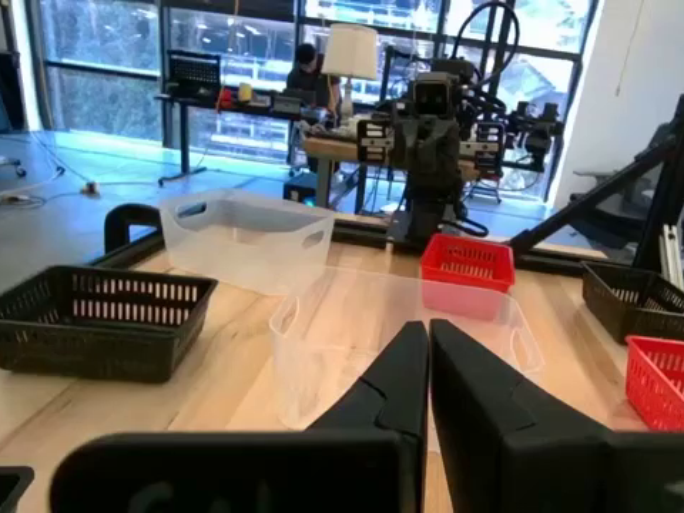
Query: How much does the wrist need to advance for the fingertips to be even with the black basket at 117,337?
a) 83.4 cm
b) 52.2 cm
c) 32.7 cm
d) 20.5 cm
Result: d) 20.5 cm
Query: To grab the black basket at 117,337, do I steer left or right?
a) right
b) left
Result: b) left
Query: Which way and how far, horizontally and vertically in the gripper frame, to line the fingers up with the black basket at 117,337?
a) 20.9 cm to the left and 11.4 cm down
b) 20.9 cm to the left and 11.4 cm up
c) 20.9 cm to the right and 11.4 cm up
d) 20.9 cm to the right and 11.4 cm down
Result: a) 20.9 cm to the left and 11.4 cm down
